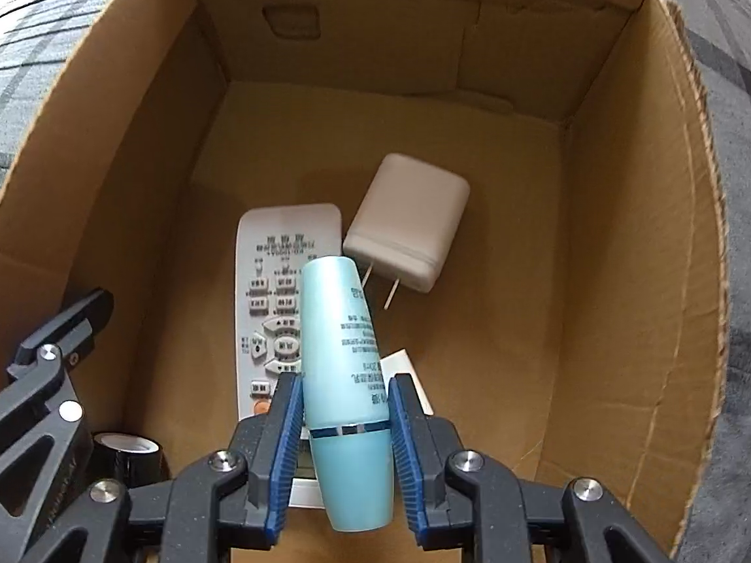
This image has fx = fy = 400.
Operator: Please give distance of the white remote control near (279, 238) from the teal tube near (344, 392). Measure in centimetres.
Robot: 8 centimetres
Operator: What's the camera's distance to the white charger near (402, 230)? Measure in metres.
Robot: 0.16 metres
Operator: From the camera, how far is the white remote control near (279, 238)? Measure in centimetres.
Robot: 17 centimetres
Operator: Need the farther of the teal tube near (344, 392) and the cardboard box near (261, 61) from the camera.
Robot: the cardboard box
